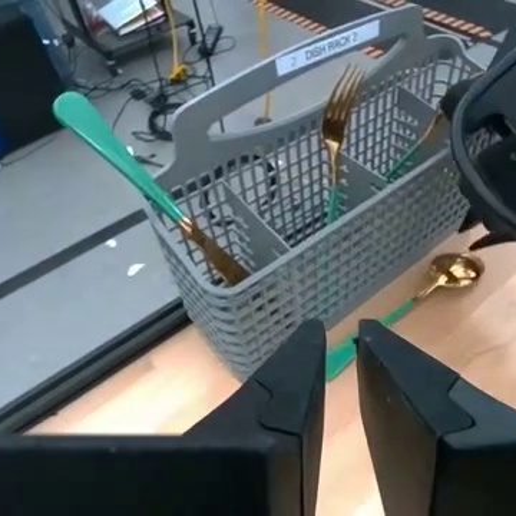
How should I move, left or right, to get my gripper in line with the teal handle near <76, 113>?
left
How should I move, left or right, to get my gripper in line with the fork near <347, 86>?
right
How should I move, left or right, to get my gripper in line with the basket near <245, 181>?
left
How far does the basket near <245, 181> lie from the point of view of this shot? No need to be exact.
about 0.36 m
From the tips of the fingers, how far forward along the approach axis is the teal handle near <76, 113>? No need to be exact.
about 0.18 m
